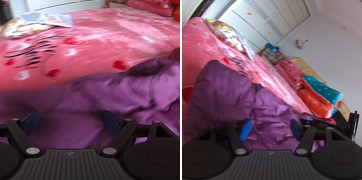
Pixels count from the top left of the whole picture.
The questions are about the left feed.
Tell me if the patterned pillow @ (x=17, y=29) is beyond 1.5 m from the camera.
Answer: No.
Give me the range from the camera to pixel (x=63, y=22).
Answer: 0.732 m.
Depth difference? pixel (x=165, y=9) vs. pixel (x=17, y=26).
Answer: 0.265 m.
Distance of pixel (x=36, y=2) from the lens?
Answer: 1.594 m.
